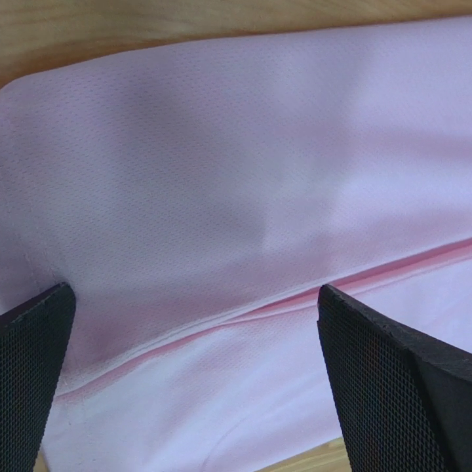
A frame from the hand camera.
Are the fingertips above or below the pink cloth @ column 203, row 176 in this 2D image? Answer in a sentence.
The fingertips appear below the pink cloth @ column 203, row 176 in the 2D image.

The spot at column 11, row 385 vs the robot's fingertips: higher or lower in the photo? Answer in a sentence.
In the photo, the spot at column 11, row 385 appears lower than the robot's fingertips.

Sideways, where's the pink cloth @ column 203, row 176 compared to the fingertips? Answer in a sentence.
Lining my fingers up with the pink cloth takes a sideways move of 0.3 cm to the right.

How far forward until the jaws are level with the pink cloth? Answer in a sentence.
Only counting the approach direction, the pink cloth is forward of the fingertip plane by 2.8 cm.

